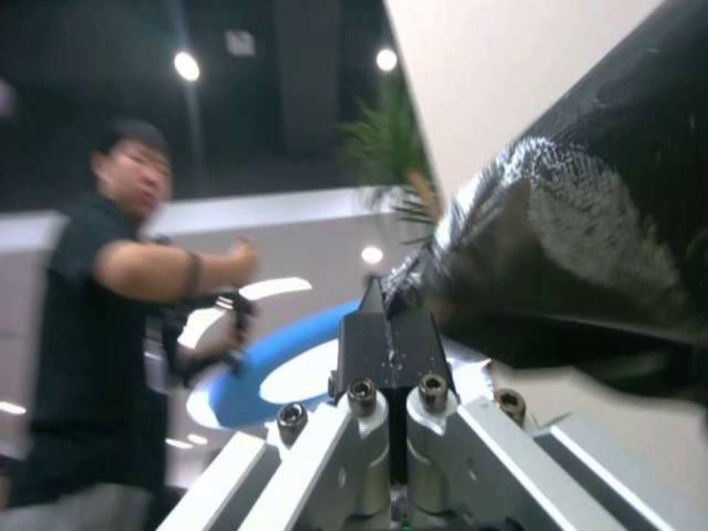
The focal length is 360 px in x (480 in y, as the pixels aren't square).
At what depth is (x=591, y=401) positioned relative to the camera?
49.3 centimetres

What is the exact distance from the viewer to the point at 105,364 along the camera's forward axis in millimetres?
905

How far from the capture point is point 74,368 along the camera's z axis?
2.861 ft

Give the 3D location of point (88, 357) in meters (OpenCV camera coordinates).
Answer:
(-0.664, 0.169, 0.881)

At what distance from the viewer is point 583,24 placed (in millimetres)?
448

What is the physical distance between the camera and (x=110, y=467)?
912 mm

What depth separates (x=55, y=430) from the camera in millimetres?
866

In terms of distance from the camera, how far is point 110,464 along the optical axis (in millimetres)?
914

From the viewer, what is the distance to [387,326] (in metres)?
0.13

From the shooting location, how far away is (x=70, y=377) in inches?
34.27
